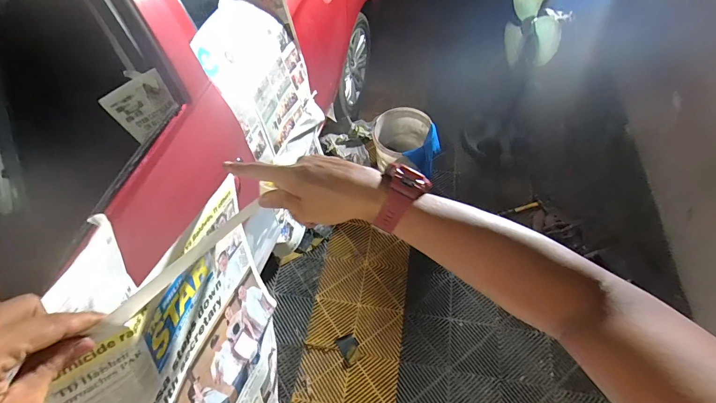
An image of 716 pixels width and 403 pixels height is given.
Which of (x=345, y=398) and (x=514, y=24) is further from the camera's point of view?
(x=514, y=24)

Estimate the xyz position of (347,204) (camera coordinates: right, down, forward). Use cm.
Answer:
(-1.1, 0.3, 37.4)

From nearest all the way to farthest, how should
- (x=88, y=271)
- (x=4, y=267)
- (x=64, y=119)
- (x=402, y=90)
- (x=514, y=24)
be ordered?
(x=88, y=271) < (x=64, y=119) < (x=4, y=267) < (x=514, y=24) < (x=402, y=90)

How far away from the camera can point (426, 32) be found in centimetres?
199.2

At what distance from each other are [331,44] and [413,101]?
825mm

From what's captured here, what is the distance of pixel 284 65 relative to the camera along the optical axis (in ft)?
3.686

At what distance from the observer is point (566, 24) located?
4.857 ft

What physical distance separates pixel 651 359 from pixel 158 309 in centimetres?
42.3

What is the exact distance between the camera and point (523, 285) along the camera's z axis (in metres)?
0.337

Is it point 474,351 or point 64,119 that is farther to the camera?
point 474,351

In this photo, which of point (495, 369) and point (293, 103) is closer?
point (293, 103)

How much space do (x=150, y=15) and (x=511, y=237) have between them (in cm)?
77.3

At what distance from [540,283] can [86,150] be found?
125.4 cm

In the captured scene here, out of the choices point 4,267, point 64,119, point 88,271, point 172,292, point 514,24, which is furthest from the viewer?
point 514,24

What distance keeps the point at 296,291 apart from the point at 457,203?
1.349m

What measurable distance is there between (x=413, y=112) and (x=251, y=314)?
1.438 meters

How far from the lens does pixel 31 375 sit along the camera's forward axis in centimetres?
23.6

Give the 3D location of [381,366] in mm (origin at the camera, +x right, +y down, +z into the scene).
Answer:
(94, 672, 1424)

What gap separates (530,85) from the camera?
1.679 metres

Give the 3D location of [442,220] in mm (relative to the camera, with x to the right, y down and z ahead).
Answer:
(88, 20, 367)

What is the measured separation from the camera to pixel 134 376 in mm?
315

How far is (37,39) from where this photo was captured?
93.0cm

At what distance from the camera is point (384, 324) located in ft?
4.972
